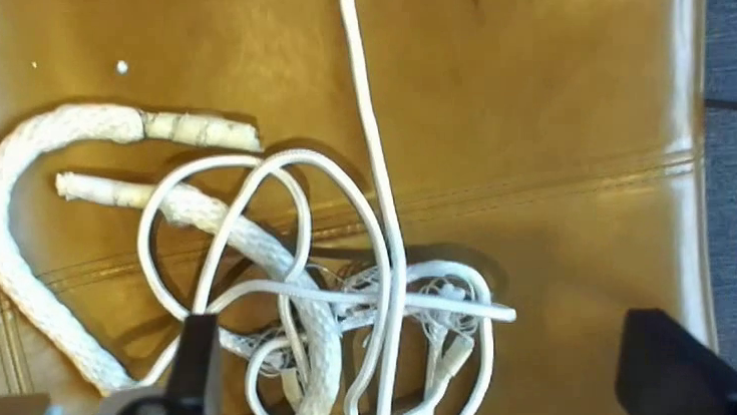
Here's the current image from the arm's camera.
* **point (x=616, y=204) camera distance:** 42.7cm.
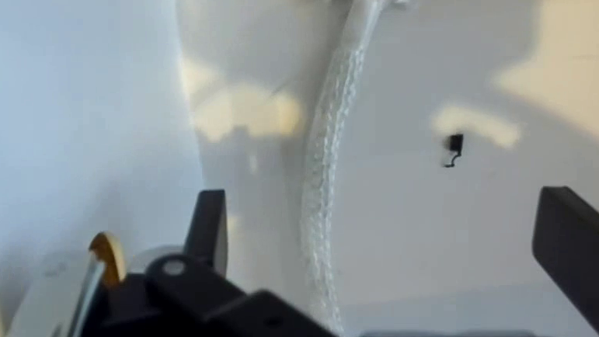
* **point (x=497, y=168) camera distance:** 25.6cm.
